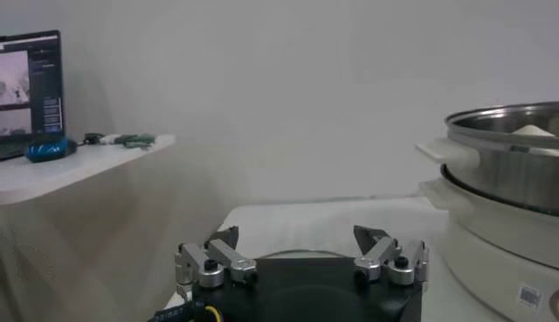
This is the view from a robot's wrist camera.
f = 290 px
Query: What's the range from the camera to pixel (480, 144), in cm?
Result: about 30.7 cm
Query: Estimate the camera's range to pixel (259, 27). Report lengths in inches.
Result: about 24.9 in
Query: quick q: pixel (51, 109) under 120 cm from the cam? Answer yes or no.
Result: yes
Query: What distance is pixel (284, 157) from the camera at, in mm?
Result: about 706 mm
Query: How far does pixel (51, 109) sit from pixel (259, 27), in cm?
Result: about 49.1 cm
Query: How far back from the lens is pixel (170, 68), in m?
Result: about 0.682 m
